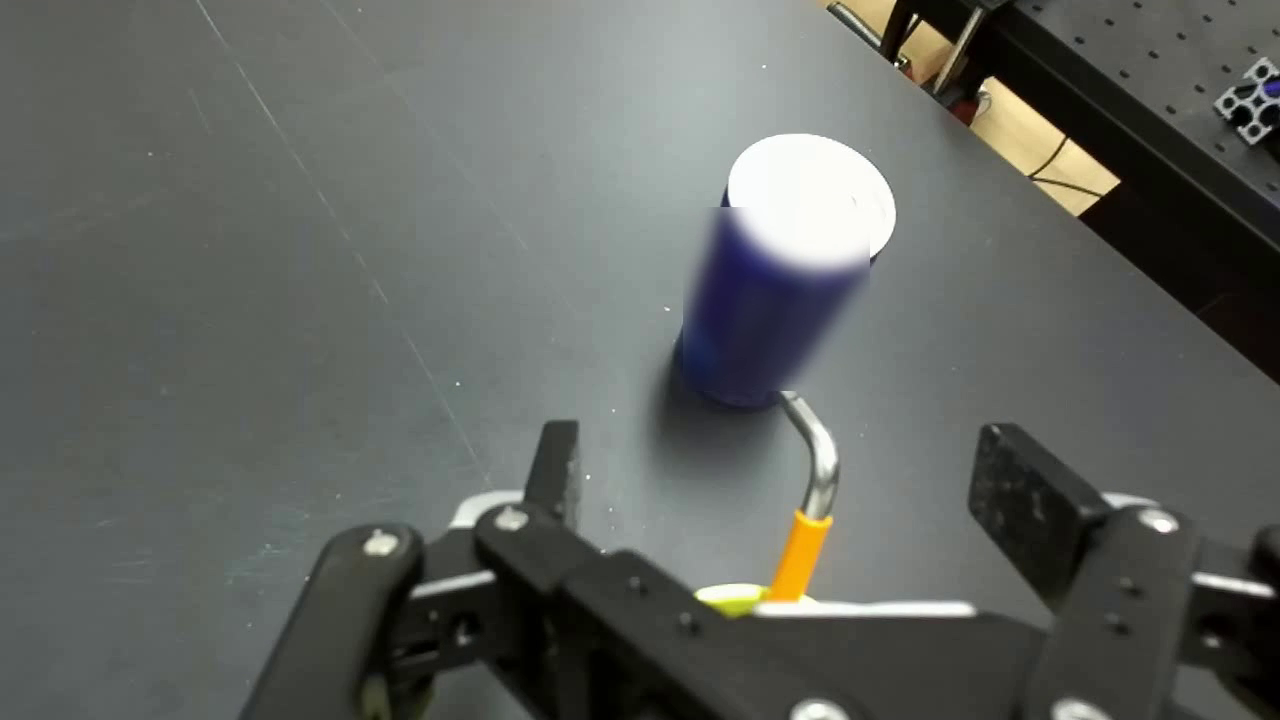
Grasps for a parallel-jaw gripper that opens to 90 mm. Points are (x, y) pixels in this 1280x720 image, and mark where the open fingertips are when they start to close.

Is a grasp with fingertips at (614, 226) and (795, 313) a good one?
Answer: No

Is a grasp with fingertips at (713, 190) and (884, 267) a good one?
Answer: Yes

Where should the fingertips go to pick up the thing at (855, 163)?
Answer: [[685, 212], [885, 302]]

